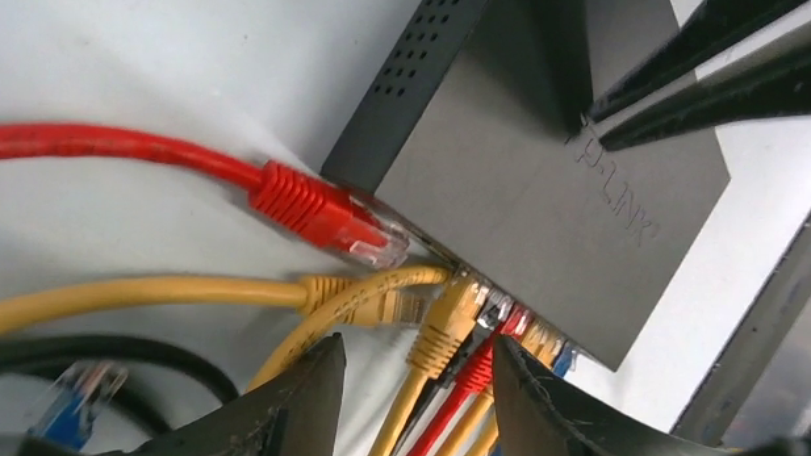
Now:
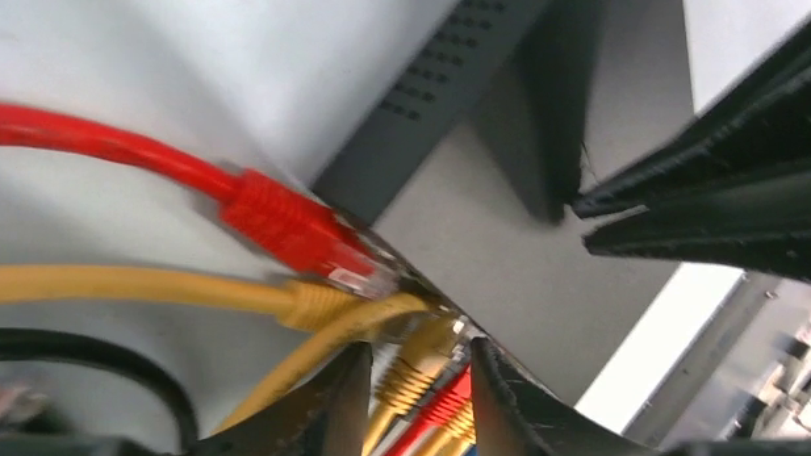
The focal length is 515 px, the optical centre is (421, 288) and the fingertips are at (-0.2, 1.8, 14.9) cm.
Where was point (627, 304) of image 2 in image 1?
[657, 261]
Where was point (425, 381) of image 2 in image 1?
[453, 345]
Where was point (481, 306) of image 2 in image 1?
[499, 264]
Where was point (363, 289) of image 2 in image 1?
[378, 260]
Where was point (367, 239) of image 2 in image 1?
[378, 215]
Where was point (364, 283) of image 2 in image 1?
[379, 254]
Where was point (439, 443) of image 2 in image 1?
[482, 411]
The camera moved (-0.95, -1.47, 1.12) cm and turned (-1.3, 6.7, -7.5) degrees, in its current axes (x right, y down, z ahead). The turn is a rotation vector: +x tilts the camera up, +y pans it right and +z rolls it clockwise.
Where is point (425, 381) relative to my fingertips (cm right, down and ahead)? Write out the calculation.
In image 1: (453, 345)
Lens distortion: small
With the camera's turn undone = (453, 345) rotated by (1.3, -6.7, 7.5) degrees = (386, 333)
Disparity in y = 333 - 381 = -48 px
Pixels from centre = 333 - 288 = 45 px
Depth = (focal length * move down - pixels from centre * move ahead) / disparity = (515 * (-1.47) - 45 * 1.12) / (-48) = (-757.05 - 50.4) / (-48) = -807.45 / (-48) = 16.8 cm
Right of the camera = (x - centre x) * depth / focal length = (425 - 421) * 16.8 / 515 = 0.1 cm
Down from the camera = (y - centre y) * depth / focal length = (381 - 288) * 16.8 / 515 = 3.0 cm
Offset = (right, down, depth) - fingertips = (0.1, 3.0, 16.8) - (-0.2, 1.8, 14.9) = (0.3, 1.2, 1.9) cm
Between the fingers? no
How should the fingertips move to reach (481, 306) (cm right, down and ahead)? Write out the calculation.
In image 1: (499, 264)
Lens distortion: small
With the camera's turn undone = (499, 264) rotated by (1.3, -6.7, 7.5) degrees = (442, 259)
Disparity in y = 259 - 306 = -47 px
Pixels from centre = 259 - 288 = -29 px
Depth = (focal length * move down - pixels from centre * move ahead) / disparity = (515 * (-1.47) - (-29) * 1.12) / (-47) = (-757.05 - (-32.48)) / (-47) = -724.57 / (-47) = 15.4 cm
Right of the camera = (x - centre x) * depth / focal length = (481 - 421) * 15.4 / 515 = 1.8 cm
Down from the camera = (y - centre y) * depth / focal length = (306 - 288) * 15.4 / 515 = 0.5 cm
Offset = (right, down, depth) - fingertips = (1.8, 0.5, 15.4) - (-0.2, 1.8, 14.9) = (2.0, -1.3, 0.5) cm
Between the fingers? maybe
